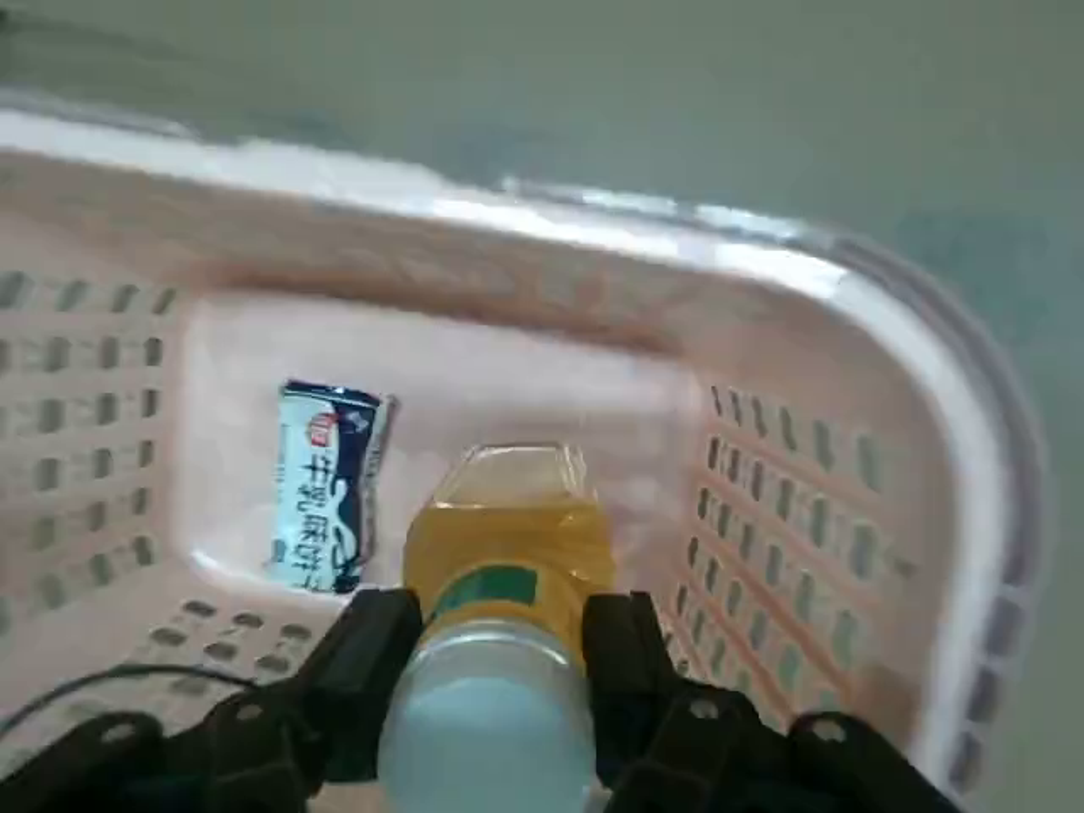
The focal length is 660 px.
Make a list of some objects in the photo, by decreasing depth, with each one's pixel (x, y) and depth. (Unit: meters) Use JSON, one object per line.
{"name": "blue white snack package", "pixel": [332, 439], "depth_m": 0.280}
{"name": "pink plastic basket", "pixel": [822, 478], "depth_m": 0.181}

